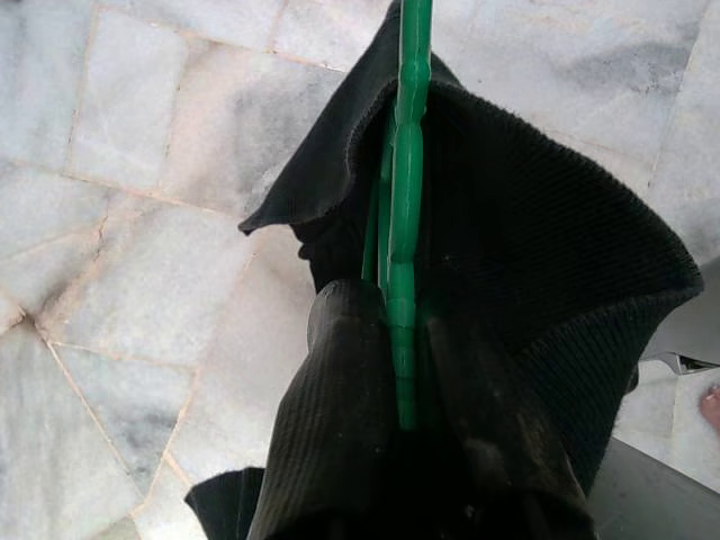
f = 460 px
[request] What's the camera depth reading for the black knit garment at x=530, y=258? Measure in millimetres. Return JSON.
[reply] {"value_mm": 93}
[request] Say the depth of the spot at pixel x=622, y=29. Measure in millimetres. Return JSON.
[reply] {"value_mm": 654}
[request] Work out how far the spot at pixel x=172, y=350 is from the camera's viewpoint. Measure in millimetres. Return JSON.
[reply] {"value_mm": 642}
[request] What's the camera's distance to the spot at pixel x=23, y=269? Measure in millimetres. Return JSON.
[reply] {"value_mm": 656}
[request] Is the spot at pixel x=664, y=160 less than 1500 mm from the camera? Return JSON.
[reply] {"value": true}
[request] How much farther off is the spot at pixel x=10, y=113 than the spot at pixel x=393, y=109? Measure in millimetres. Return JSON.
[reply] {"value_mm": 574}
